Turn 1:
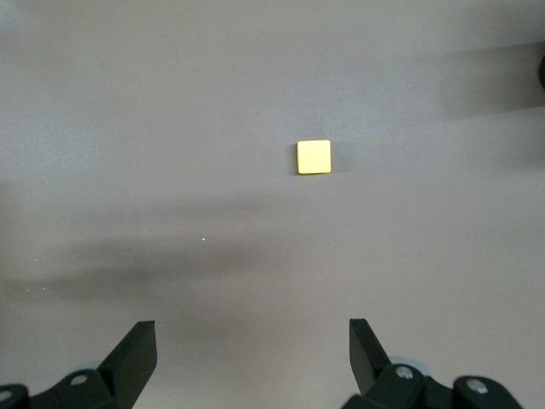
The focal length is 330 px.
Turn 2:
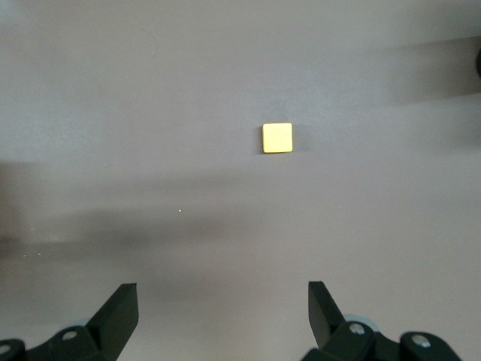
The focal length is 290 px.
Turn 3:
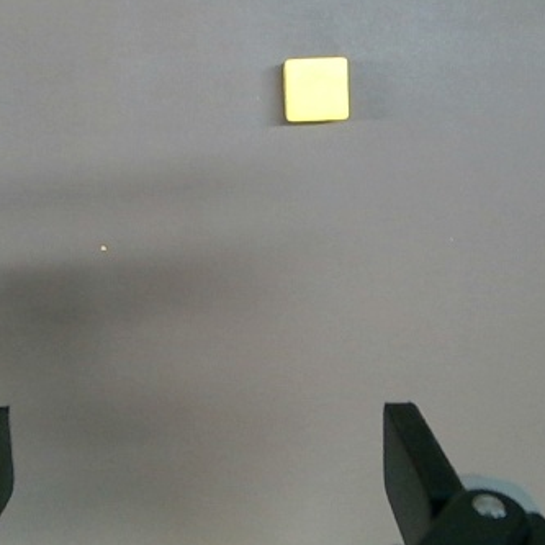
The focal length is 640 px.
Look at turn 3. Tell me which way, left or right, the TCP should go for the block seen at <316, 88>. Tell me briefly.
Right for the block seen at <316, 88>.
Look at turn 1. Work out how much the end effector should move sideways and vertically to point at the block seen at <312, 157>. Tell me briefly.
72 mm right and 92 mm up, then it's aligned.
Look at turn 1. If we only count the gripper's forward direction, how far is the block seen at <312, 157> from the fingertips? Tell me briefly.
352 mm more.
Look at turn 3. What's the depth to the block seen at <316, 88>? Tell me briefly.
Roughly 503 mm.
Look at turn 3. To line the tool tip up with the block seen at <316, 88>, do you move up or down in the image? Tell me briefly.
Looks like up.
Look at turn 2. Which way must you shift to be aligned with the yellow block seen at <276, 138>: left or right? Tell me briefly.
From what I can see, right.
